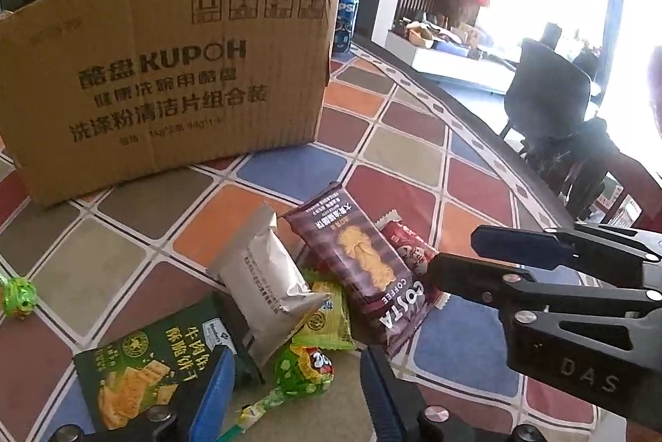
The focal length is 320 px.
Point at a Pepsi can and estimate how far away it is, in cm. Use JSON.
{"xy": [348, 1], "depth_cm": 33.1}
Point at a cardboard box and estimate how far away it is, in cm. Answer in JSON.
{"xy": [120, 77], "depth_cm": 14.2}
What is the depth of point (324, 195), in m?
0.17
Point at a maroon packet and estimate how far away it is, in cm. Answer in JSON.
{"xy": [333, 227], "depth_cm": 16.5}
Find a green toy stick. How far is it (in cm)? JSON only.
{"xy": [18, 298], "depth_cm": 13.2}
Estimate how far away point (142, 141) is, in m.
0.19
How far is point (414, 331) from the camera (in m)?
0.17
